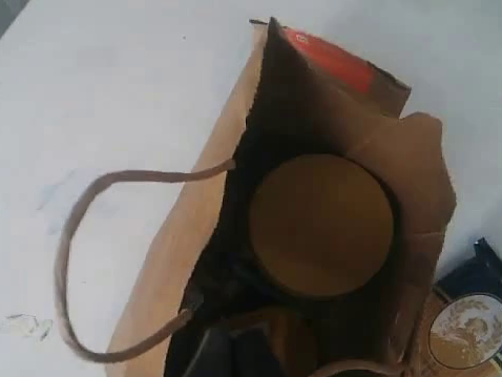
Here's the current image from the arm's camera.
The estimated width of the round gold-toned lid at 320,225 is 9.0cm.
